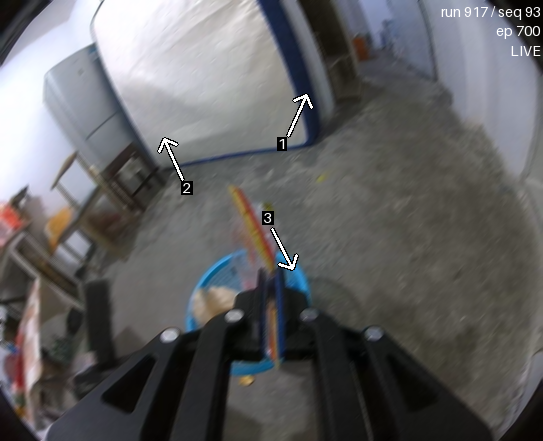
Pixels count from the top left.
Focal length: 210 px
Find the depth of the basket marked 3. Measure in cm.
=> 33 centimetres
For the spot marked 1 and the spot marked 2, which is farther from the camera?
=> the spot marked 2
